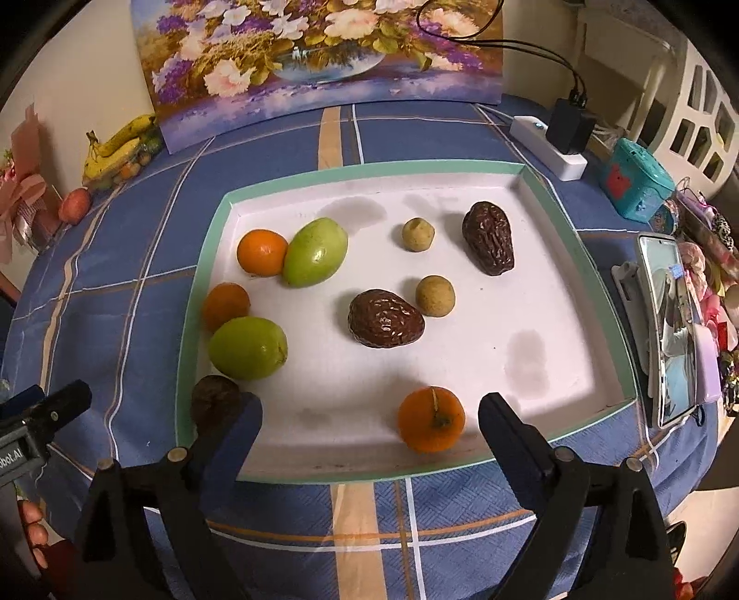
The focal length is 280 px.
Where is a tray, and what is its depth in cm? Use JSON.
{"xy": [535, 334], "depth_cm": 17.1}
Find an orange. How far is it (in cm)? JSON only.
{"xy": [260, 253], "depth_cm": 18.1}
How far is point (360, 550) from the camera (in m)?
0.120
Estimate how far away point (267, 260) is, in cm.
18.3
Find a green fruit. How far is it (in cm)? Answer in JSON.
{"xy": [247, 349], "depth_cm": 14.7}
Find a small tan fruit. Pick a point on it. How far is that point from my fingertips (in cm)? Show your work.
Where the fingertips would meet: at (370, 394), depth ≈ 12.9 cm
Small tan fruit: at (434, 297), depth ≈ 16.6 cm
Ahead = object depth − fingertip depth = 16.6 − 12.9 = 3.7 cm
Right of the fingertips ≈ 3.9 cm
Down from the fingertips ≈ -4.8 cm
Distance = √(ahead² + right² + down²) = √(3.7² + 3.9² + (-4.8)²) = 7.2 cm
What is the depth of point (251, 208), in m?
0.235
